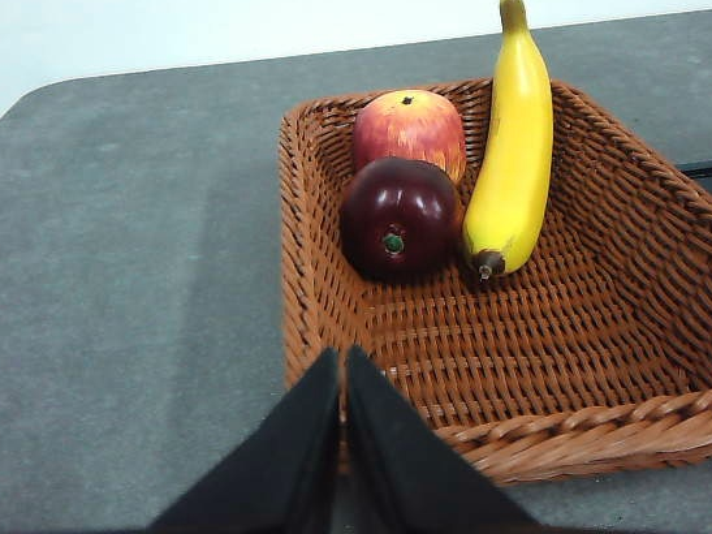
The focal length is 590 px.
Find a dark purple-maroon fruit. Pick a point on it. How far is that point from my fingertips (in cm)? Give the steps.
Where the fingertips would meet: pixel (347, 364), depth ~ 12.3 cm
Dark purple-maroon fruit: pixel (401, 211), depth ~ 29.0 cm
Forward = object depth - fingertip depth = 29.0 - 12.3 = 16.7 cm
Right of the fingertips ~ 2.8 cm
Down from the fingertips ~ -3.5 cm
Distance = sqrt(forward**2 + right**2 + down**2) = sqrt(16.7**2 + 2.8**2 + (-3.5)**2) = 17.3 cm
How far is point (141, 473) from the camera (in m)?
0.243
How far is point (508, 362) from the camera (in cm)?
26.8
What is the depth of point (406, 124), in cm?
33.9
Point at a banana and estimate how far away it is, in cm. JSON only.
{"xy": [505, 211], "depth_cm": 29.7}
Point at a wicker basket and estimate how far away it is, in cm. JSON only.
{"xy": [600, 358], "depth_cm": 26.6}
